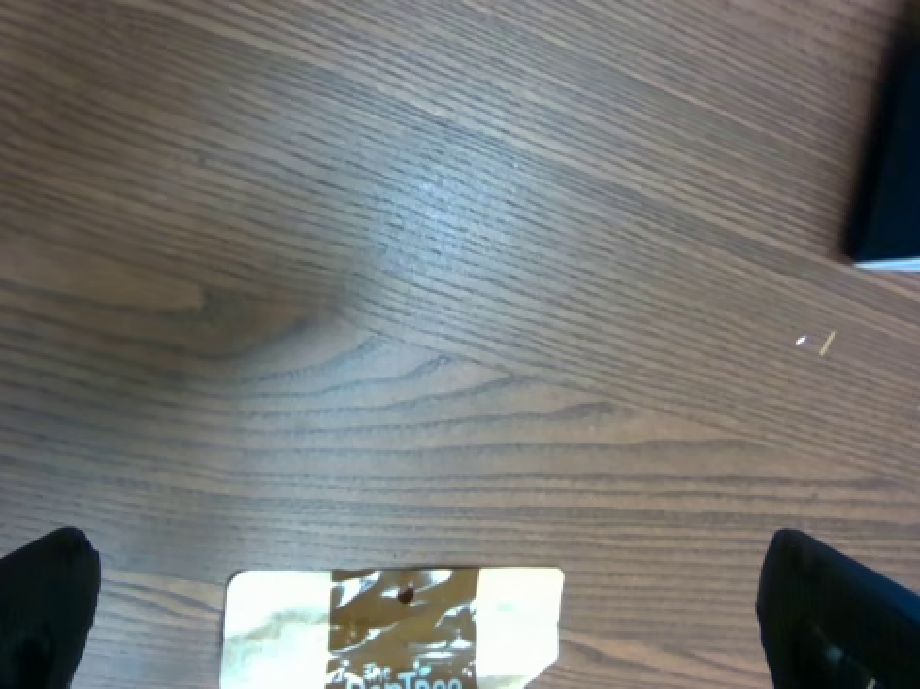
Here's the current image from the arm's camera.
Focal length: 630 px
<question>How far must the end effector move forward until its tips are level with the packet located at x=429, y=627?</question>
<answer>~5.4 in</answer>
